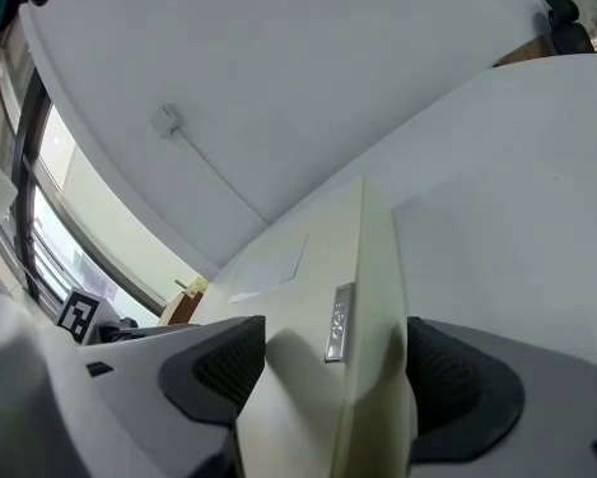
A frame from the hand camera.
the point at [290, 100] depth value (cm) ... 47.4
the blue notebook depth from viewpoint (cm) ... not in view
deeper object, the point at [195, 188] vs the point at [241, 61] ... point at [195, 188]
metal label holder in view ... true
